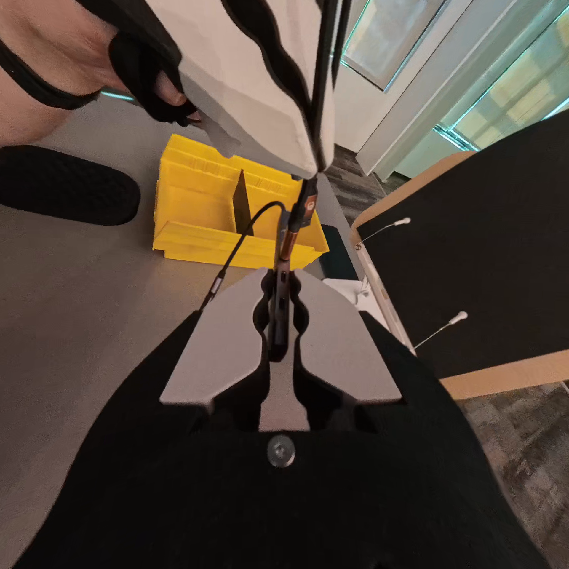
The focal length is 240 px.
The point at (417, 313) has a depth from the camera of 364 millimeters.
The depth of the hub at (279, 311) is 114 millimeters.
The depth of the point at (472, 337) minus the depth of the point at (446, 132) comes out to -3201 millimeters.
